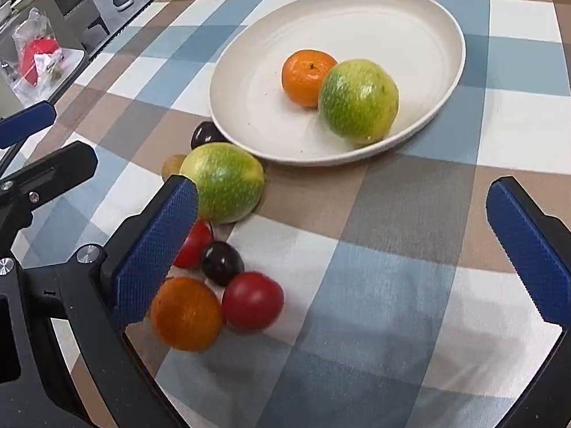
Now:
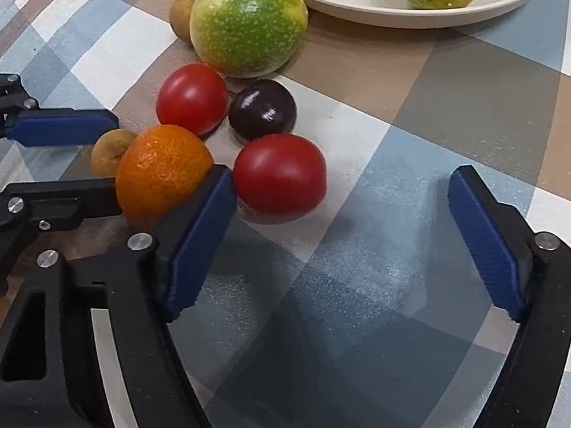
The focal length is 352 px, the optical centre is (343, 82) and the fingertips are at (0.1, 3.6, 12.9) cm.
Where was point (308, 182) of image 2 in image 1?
[270, 304]
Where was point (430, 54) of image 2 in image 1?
[364, 176]
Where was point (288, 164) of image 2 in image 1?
[254, 294]
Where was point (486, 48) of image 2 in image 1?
[410, 161]
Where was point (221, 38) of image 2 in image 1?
[203, 202]
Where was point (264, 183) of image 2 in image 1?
[241, 309]
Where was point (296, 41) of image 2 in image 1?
[257, 192]
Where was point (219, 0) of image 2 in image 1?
[196, 176]
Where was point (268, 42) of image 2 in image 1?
[237, 199]
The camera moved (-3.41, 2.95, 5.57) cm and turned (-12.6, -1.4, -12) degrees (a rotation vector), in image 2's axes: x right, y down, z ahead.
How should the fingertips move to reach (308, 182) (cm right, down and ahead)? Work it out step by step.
In image 1: (270, 304)
Lens distortion: too large to triangulate
Depth ≈ 11.8 cm
Right of the camera ≈ -1.2 cm
Down from the camera ≈ 3.5 cm
Offset = (right, down, depth) - fingertips = (-1.2, 3.5, 11.8) - (0.1, 3.6, 12.9) = (-1.3, -0.1, -1.1) cm
Between the fingers? yes
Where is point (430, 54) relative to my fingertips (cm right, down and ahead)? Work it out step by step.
In image 1: (364, 176)
Lens distortion: small
Without the rotation = (364, 176) rotated by (12.6, 1.4, 12) degrees = (360, 100)
Shift in x = 360 - 430 = -70 px
Pixels from centre = 360 - 343 = 17 px
Depth = (focal length · move right - pixels from centre · move ahead) / shift = (352 · (-3.41) - 17 · 5.57) / (-70) = (-1200.32 - 94.69) / (-70) = -1295.01 / (-70) = 18.5 cm
Right of the camera ≈ 4.7 cm
Down from the camera ≈ -1.5 cm
Offset = (right, down, depth) - fingertips = (4.7, -1.5, 18.5) - (0.1, 3.6, 12.9) = (4.6, -5.1, 5.6) cm
Between the fingers? no
